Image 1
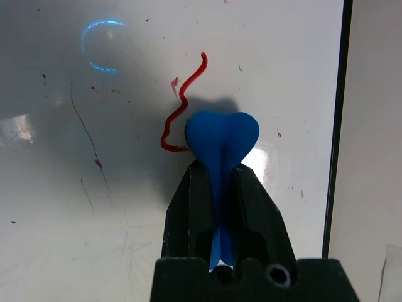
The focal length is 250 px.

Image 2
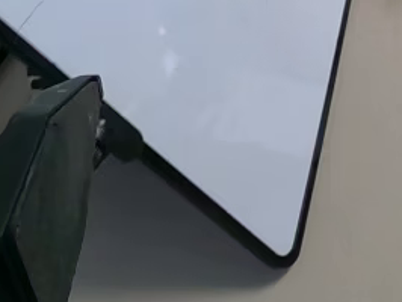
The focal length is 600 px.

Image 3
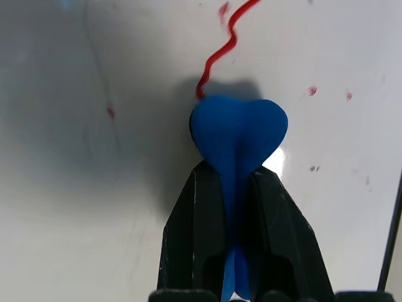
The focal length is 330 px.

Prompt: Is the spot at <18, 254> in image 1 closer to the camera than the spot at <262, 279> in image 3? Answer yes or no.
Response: No

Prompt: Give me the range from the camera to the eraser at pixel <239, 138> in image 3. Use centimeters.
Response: 11.2 cm

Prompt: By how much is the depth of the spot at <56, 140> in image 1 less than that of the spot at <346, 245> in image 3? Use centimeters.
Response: 5.0 cm

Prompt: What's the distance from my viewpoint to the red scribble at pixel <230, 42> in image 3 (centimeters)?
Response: 11.3 cm

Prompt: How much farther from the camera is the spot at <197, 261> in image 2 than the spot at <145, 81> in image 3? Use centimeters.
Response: 13.9 cm

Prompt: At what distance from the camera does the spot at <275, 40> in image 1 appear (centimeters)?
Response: 11.6 cm

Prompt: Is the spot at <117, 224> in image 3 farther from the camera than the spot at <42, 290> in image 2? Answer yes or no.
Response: Yes

